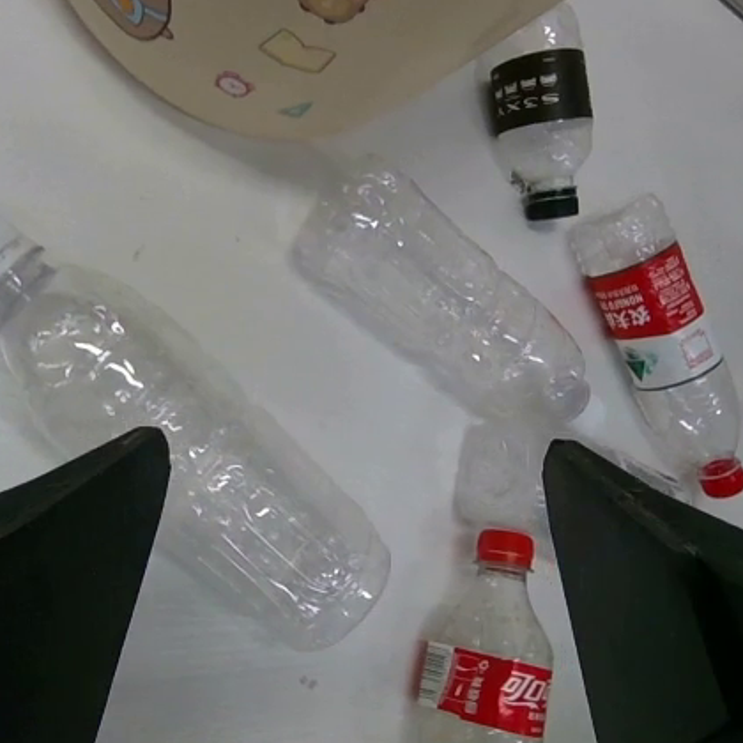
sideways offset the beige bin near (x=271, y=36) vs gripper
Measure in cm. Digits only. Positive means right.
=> -3.7
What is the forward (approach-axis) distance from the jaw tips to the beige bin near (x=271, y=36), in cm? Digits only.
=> 18.3
